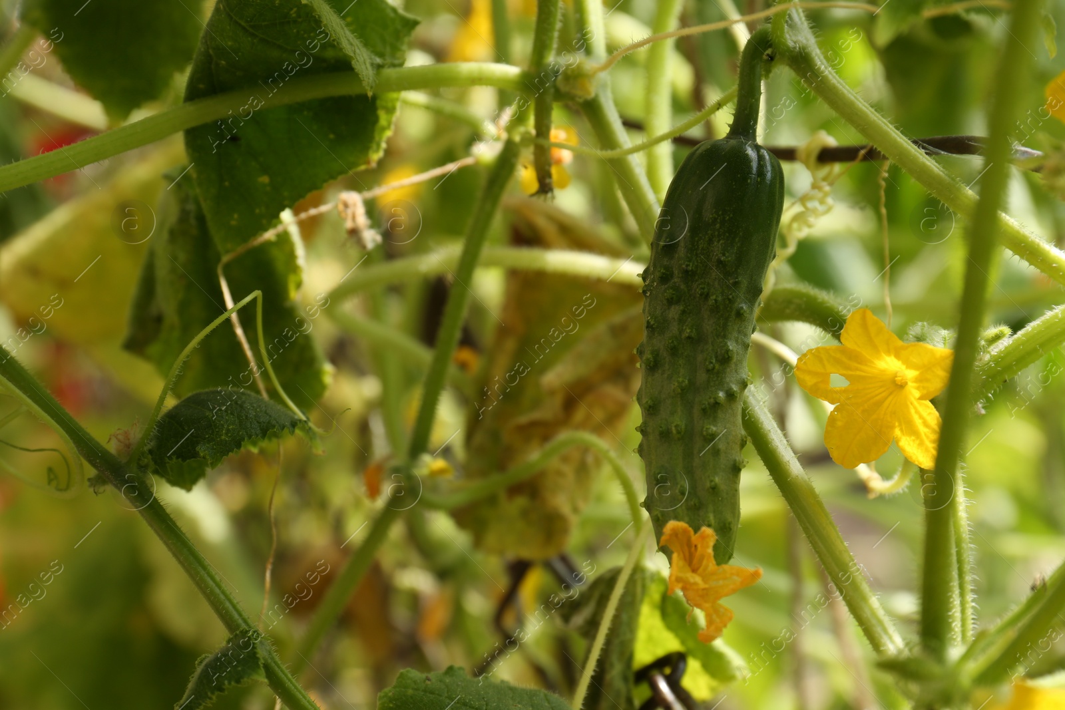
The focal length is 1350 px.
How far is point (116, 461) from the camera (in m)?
0.302
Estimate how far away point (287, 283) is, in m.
0.397
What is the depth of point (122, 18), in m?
0.432
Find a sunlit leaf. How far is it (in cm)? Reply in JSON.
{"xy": [214, 432], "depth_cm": 29.9}
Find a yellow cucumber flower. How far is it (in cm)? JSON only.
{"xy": [876, 392], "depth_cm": 30.2}
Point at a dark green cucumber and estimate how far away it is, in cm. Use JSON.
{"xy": [705, 317], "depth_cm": 28.7}
